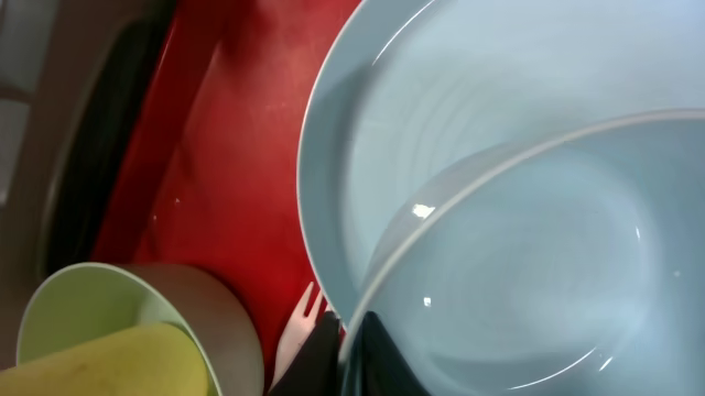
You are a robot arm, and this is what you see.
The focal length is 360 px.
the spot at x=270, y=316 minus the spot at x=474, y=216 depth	0.039 m
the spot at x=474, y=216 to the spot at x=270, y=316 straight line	0.107 m
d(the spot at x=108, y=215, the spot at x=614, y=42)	0.233 m
